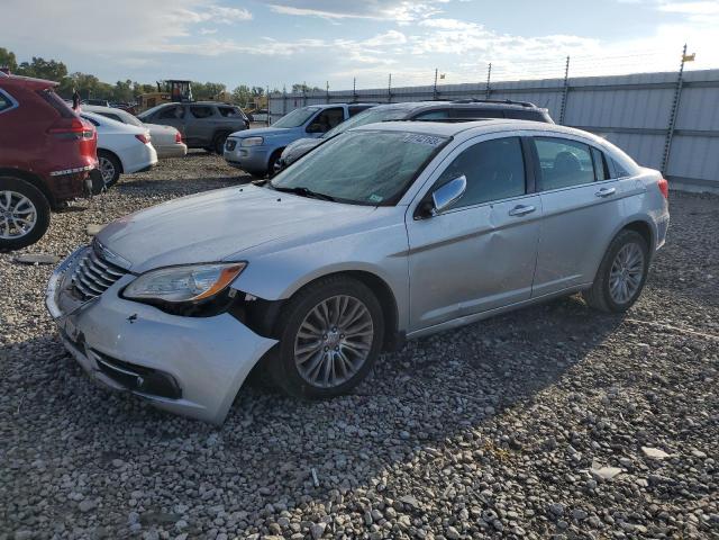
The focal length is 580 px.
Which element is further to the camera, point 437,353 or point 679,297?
point 679,297

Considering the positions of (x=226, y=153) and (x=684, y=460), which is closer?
(x=684, y=460)

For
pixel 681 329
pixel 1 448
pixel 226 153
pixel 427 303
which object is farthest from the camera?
pixel 226 153

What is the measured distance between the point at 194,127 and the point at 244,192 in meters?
15.4

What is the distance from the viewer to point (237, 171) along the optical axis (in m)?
14.9

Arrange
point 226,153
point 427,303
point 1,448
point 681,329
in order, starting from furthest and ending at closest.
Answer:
point 226,153, point 681,329, point 427,303, point 1,448

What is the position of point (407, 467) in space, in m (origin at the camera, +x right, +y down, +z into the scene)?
(0.24, 0.97, 2.86)

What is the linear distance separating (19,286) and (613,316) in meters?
5.27

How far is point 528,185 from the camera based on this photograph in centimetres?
418

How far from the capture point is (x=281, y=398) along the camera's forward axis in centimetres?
343

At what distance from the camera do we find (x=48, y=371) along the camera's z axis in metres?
3.63

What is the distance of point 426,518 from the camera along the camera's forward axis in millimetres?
2520

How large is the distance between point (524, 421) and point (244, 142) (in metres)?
10.6

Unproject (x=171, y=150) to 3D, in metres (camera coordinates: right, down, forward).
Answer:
(-4.62, -2.94, 14.22)

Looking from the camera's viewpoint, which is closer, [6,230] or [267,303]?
[267,303]

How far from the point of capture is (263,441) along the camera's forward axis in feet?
9.94

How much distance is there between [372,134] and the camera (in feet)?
14.6

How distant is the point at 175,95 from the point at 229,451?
34.5m

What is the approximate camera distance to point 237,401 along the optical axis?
336 cm

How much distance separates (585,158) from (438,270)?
191 cm

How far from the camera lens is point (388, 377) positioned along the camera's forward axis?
380 cm

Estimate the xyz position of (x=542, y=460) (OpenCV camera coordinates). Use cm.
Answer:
(94, 98, 299)

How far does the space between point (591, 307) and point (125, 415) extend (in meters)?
3.83
